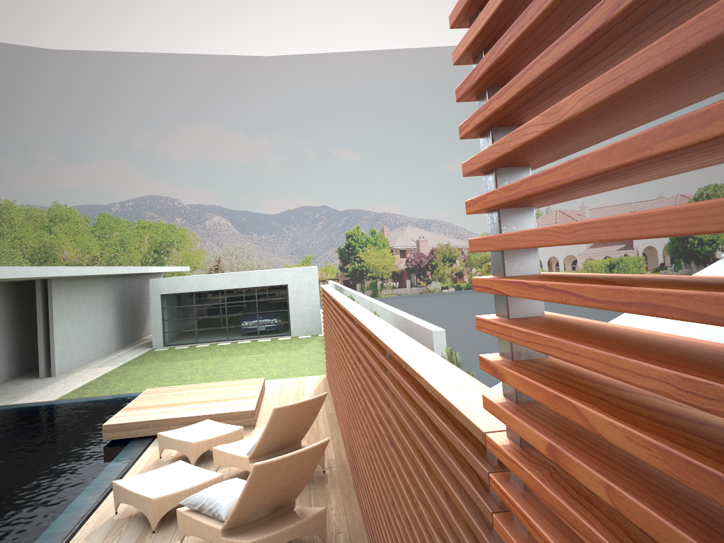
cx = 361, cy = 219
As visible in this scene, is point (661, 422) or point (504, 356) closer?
point (661, 422)

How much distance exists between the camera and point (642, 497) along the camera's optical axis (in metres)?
0.76

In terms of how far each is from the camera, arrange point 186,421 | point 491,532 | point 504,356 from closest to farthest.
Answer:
point 504,356 → point 491,532 → point 186,421

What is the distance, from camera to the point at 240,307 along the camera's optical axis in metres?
25.6

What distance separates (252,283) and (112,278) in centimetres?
566

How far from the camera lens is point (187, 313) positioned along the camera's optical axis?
25.4m

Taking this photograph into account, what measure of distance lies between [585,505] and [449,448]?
92cm

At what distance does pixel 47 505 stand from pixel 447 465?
5.73 metres

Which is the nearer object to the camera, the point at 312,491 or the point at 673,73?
the point at 673,73

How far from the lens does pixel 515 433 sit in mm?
1278

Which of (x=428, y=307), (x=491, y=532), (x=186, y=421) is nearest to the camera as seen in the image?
(x=491, y=532)

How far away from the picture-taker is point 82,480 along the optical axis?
682cm

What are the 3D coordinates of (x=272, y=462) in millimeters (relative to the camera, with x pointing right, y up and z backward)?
(-619, -1681, -4323)

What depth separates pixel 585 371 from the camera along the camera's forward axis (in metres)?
1.11

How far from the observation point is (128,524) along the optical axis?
5.46m

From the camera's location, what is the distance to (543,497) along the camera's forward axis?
3.44 ft

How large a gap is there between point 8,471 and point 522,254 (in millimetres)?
8072

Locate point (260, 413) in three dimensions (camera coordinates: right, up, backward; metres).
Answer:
(-1.51, -2.89, -9.28)

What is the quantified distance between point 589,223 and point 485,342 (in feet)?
75.7

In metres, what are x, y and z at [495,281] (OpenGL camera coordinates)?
(0.26, -0.12, -1.23)

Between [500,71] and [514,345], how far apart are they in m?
0.55

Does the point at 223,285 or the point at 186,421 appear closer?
the point at 186,421

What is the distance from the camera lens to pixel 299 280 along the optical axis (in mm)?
25826
